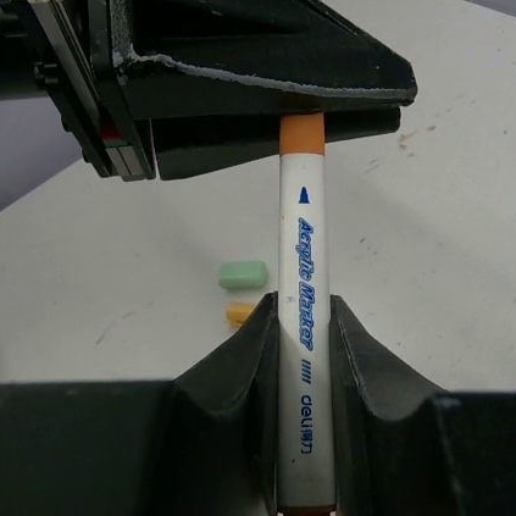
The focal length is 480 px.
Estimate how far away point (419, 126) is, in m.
0.497
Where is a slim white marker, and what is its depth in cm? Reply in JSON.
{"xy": [305, 439], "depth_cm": 10.6}
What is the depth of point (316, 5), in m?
0.136
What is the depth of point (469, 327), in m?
0.358
